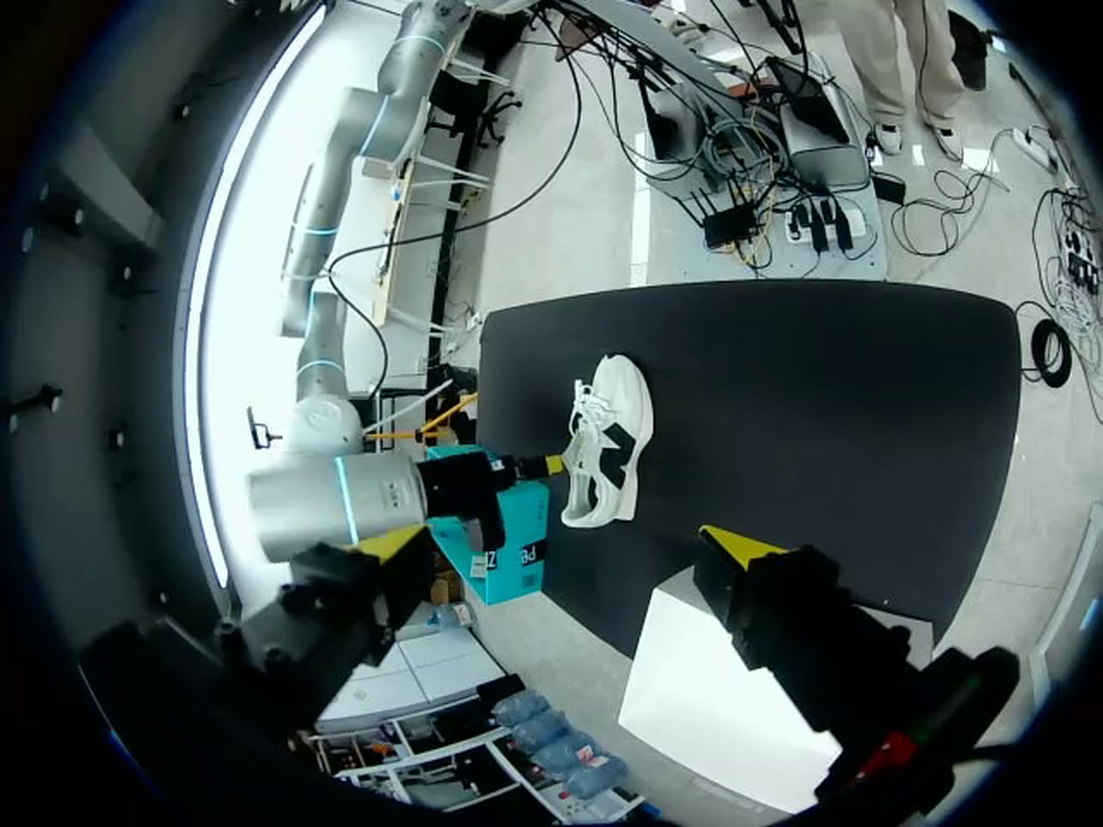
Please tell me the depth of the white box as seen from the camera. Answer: 29 cm
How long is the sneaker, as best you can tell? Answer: 28 cm
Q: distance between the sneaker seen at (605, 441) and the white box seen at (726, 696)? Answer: 41 cm
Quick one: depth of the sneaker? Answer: 55 cm
